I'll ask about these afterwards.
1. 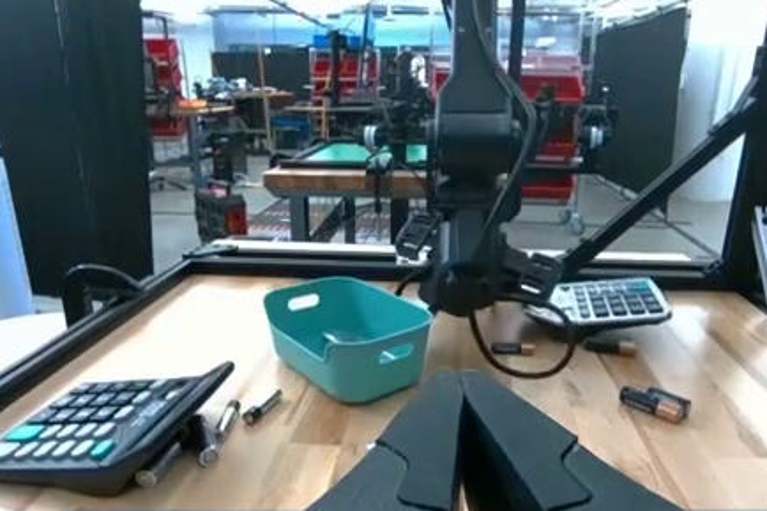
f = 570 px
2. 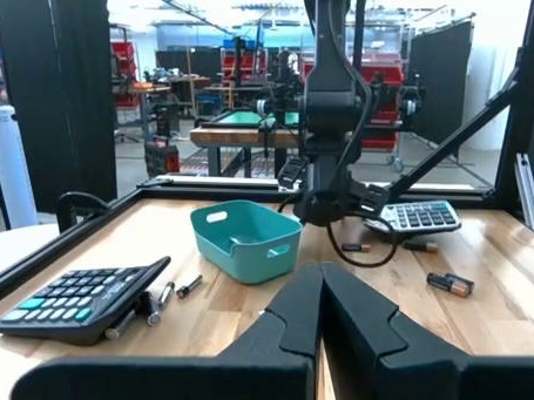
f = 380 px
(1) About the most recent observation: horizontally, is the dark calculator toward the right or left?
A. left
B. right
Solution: A.
